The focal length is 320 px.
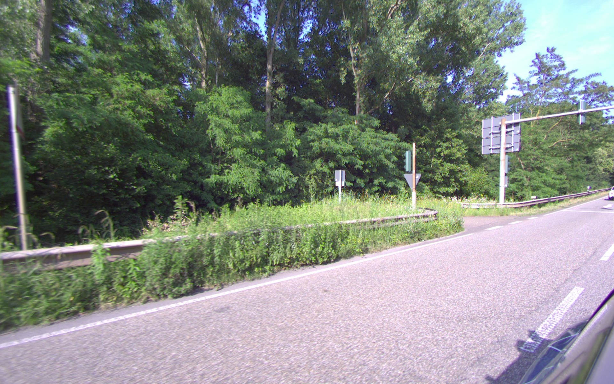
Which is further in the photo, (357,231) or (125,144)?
(125,144)

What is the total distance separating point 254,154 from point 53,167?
11.3 metres

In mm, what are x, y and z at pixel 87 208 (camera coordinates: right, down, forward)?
(-8737, 776, 12866)

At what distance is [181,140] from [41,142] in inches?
271

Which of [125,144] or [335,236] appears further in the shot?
[125,144]

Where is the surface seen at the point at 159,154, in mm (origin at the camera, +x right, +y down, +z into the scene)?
(-7271, -1642, 16108)

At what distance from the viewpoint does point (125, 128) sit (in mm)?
13595

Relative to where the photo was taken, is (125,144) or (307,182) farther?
(307,182)

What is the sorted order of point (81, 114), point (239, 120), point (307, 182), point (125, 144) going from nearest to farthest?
point (81, 114), point (125, 144), point (239, 120), point (307, 182)

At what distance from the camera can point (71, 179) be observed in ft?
39.8

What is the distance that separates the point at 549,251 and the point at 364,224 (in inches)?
176

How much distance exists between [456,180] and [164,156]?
36949 millimetres

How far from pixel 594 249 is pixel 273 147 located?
18.1 meters

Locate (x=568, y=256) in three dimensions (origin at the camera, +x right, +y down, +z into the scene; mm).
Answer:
(5897, 1450, 7039)

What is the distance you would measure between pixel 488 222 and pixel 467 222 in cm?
85

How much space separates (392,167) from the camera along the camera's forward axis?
102ft

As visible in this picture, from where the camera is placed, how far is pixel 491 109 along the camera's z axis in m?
53.5

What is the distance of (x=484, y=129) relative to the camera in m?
21.2

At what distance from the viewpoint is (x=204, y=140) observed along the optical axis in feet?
62.5

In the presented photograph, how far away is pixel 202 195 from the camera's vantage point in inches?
734

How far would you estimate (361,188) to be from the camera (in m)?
29.0

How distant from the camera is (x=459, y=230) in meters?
11.4

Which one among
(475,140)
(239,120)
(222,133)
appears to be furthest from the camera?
(475,140)
